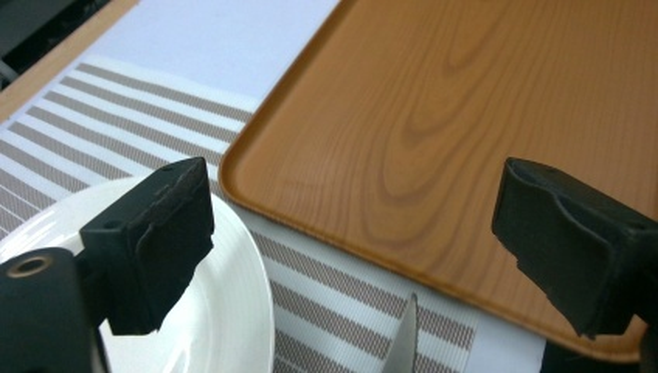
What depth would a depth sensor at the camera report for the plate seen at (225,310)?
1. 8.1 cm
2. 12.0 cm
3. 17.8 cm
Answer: 3
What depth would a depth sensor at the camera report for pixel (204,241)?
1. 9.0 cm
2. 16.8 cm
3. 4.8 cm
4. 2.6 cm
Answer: 1
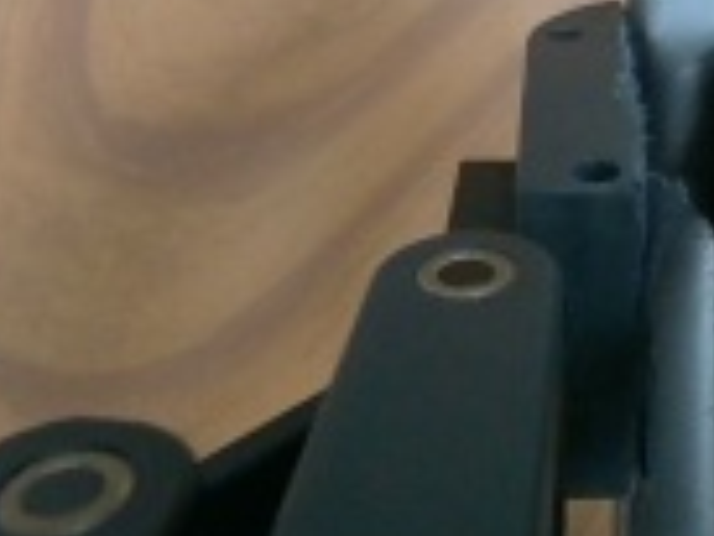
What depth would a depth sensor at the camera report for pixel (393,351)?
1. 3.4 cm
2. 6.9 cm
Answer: 2
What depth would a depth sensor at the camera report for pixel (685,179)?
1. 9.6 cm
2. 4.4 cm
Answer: 1
